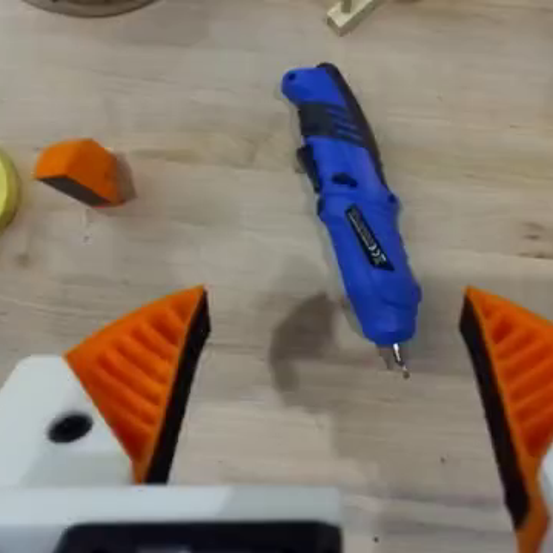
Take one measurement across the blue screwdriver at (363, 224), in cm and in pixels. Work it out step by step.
Actual size ≈ 19.9 cm
Edge pixels: (307, 68), (406, 340)
Apparent size = √((406 - 307)² + (340 - 68)²) = 289 px
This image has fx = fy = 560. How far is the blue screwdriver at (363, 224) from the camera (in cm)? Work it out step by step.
Depth = focal length · actual size / apparent size = 560 · 19.9 / 289 = 38.6 cm
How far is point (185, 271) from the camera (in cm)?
41.4
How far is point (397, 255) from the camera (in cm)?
37.2
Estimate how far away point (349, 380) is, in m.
0.40
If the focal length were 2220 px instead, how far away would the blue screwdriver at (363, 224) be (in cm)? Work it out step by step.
Depth = focal length · actual size / apparent size = 2220 · 19.9 / 289 = 152.9 cm
